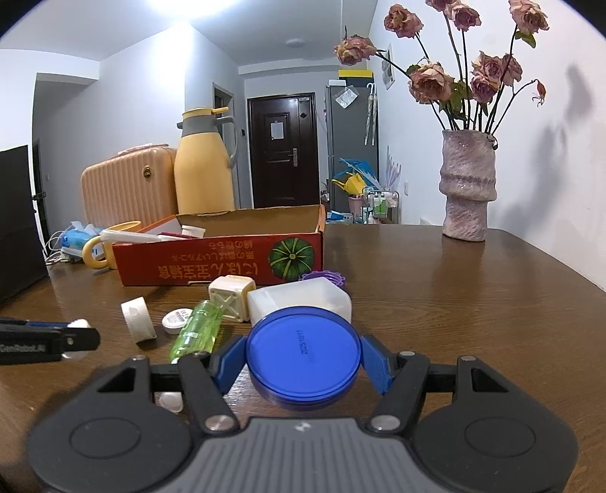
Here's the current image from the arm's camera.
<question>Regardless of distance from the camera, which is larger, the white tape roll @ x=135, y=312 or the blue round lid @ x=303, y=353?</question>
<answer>The blue round lid</answer>
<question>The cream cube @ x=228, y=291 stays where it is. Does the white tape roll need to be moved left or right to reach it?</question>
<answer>Right</answer>
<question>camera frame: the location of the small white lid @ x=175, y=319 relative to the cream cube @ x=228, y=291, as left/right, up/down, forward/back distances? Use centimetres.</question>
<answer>Left: 6.3 cm; down: 3.1 cm; forward: 0.3 cm</answer>
